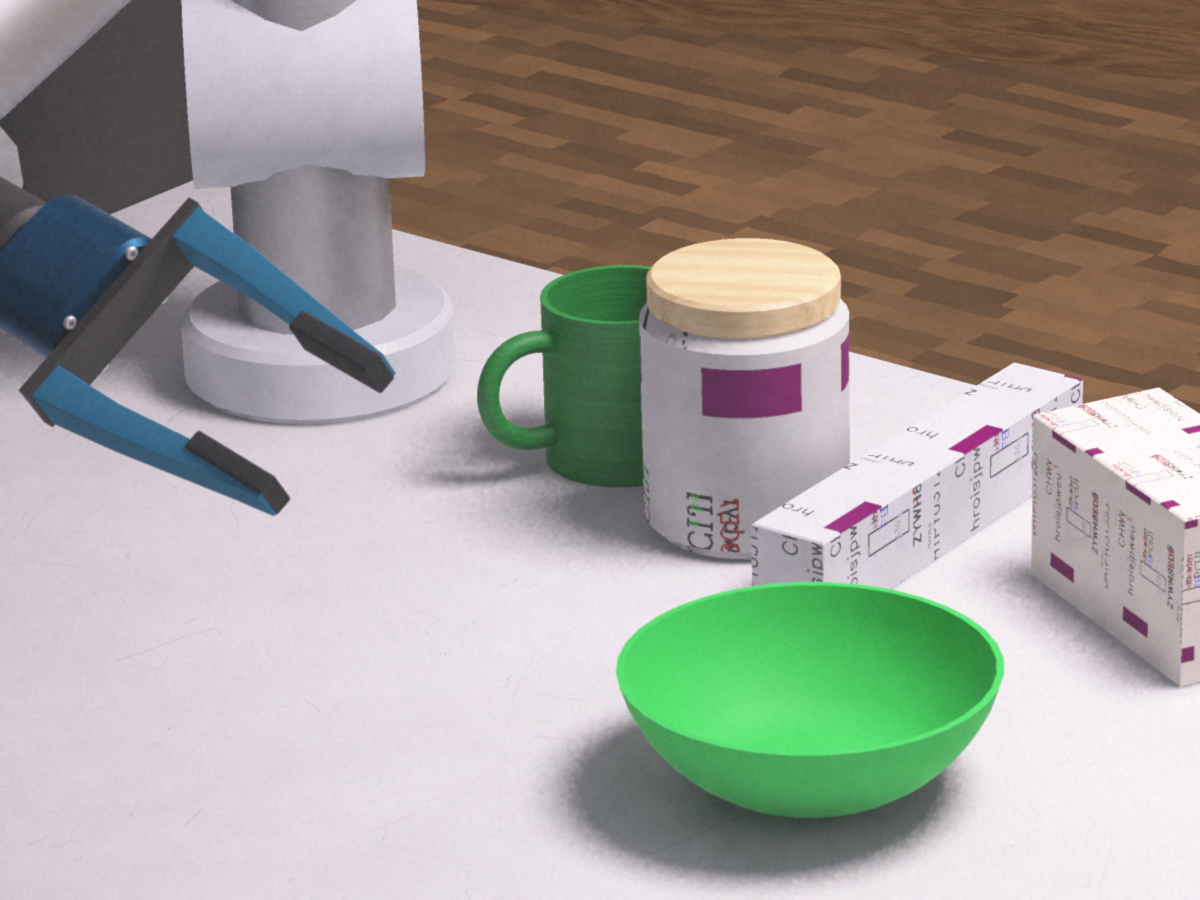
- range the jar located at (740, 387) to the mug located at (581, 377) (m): 0.12
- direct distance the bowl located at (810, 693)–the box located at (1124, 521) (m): 0.15
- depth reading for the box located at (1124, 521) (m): 1.78
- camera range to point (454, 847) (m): 1.66
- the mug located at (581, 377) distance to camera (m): 1.94
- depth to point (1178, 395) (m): 3.69
